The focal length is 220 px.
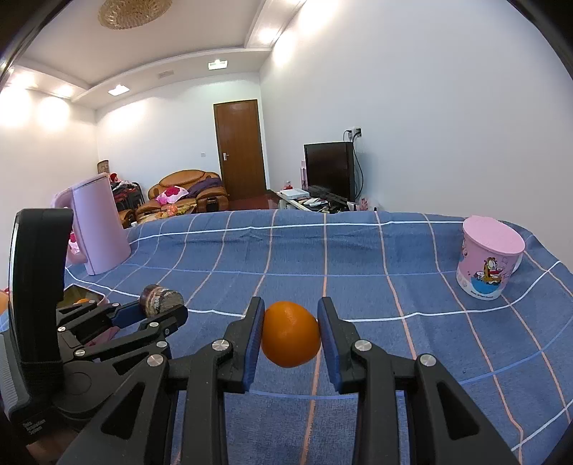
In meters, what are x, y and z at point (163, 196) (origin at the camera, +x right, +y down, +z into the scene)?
(-1.957, -0.779, 2.967)

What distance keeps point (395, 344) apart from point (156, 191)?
400.0 cm

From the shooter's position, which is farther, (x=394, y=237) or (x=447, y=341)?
(x=394, y=237)

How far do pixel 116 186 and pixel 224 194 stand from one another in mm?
2068

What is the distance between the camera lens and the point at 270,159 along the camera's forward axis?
392.2 centimetres

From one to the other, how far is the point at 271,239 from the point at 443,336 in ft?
0.935

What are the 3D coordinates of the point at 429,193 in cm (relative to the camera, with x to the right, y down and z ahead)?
(75.8, -28.3, 98.6)

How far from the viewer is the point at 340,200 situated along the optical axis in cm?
161.1

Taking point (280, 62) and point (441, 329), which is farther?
point (280, 62)

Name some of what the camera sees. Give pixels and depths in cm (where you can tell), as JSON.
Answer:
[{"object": "chunk", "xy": [157, 294], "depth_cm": 15.5}, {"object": "lid", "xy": [493, 235]}]

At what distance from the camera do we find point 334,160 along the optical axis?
1.579 m

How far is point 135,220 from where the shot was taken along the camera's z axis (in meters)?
2.900

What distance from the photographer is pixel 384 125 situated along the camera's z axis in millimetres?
1156

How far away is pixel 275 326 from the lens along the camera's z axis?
0.104 m

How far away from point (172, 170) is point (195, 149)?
58.8cm

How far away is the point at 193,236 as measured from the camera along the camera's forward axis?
396 mm

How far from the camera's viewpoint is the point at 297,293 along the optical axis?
0.890 feet

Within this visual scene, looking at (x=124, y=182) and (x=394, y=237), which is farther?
(x=124, y=182)
